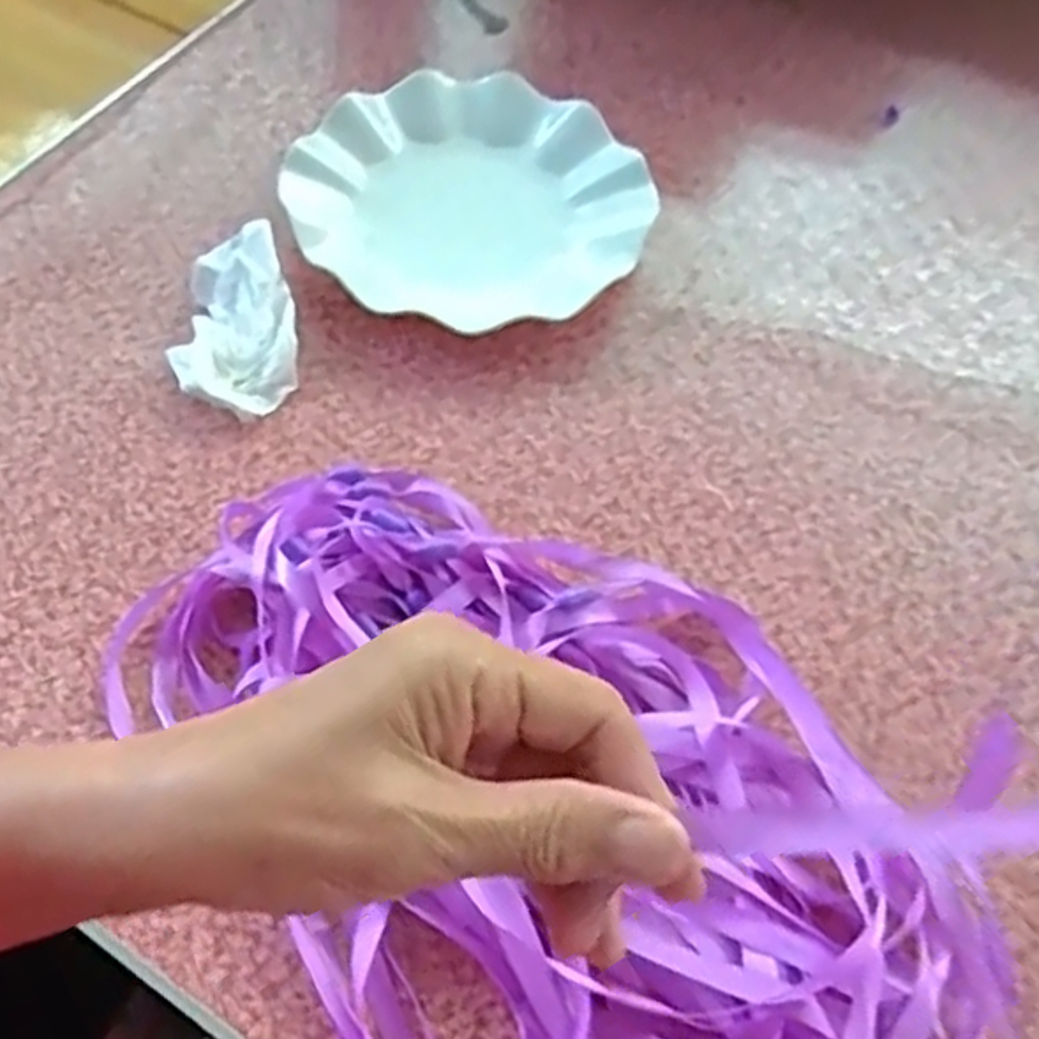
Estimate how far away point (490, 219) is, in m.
0.515
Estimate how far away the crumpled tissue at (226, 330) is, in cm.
47.9
